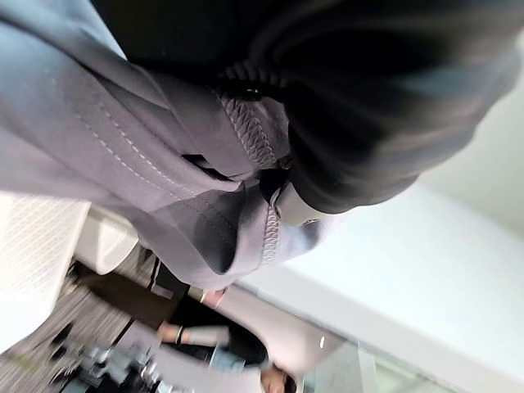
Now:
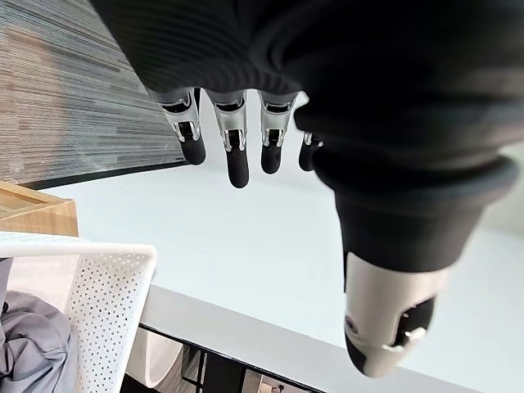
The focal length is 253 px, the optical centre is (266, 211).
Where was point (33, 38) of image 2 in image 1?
out of view
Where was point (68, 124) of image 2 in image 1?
out of view
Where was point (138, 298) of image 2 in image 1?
hidden
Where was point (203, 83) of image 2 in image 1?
on the gripper
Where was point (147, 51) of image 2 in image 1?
on the gripper
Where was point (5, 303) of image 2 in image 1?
out of view
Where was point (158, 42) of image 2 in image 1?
on the gripper
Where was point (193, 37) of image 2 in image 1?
on the gripper
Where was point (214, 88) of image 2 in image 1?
on the gripper
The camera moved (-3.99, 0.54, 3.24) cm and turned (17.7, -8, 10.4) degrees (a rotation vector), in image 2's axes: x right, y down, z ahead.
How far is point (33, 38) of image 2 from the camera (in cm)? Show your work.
In image 1: out of view, so can't triangulate
Depth by eye: about 61.0 cm
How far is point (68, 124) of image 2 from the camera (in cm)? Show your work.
In image 1: out of view, so can't triangulate
Depth by eye: about 73.8 cm
